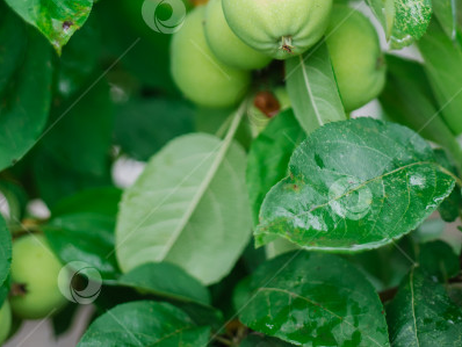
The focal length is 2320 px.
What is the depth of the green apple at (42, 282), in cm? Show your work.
Opposite edges: (38, 234), (38, 320)
Real span ≈ 3.8 cm
Apparent span = 320 − 234 = 86 px
Depth = focal length × real span / apparent span = 2320 × 3.8 / 86 = 102.5 cm
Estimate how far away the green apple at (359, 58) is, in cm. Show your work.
Opposite edges: (339, 3), (365, 105)
Real span ≈ 4.4 cm
Apparent span = √((365 − 339)² + (105 − 3)²) = 105 px
Depth = focal length × real span / apparent span = 2320 × 4.4 / 105 = 97.2 cm
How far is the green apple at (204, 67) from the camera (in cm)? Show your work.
Opposite edges: (178, 27), (232, 108)
Real span ≈ 4.3 cm
Apparent span = √((232 − 178)² + (108 − 27)²) = 97 px
Depth = focal length × real span / apparent span = 2320 × 4.3 / 97 = 102.8 cm
